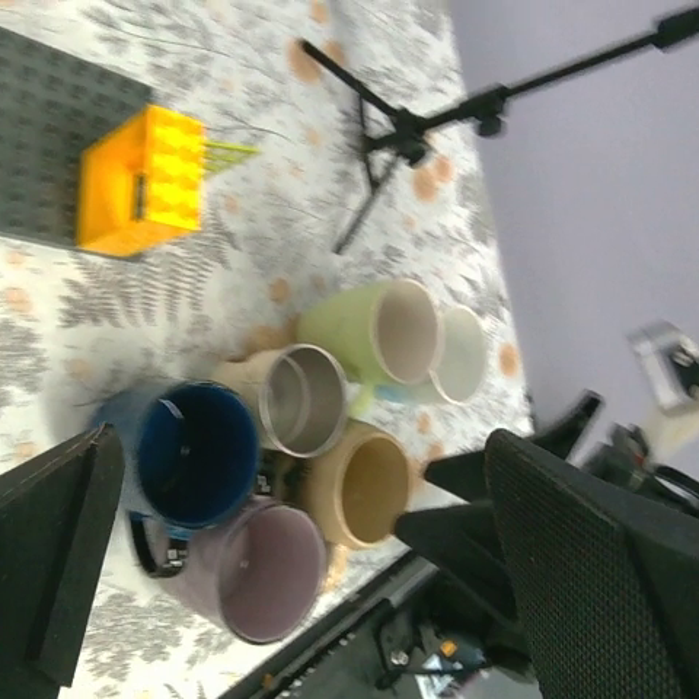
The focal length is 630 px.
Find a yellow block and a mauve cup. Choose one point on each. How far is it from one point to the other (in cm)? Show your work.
Yellow block: at (140, 182), depth ~ 34.3 cm
Mauve cup: at (248, 583), depth ~ 45.4 cm
Offset across the image ~ 26.4 cm
Depth offset = 45.4 - 34.3 = 11.1 cm
Total distance = sqrt(offset across the image**2 + depth offset**2) = sqrt(26.4**2 + 11.1**2) = 28.6 cm
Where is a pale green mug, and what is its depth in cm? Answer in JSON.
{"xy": [372, 324], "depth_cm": 45.2}
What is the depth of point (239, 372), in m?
0.44
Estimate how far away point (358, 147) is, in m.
0.60
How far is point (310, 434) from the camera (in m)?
0.46
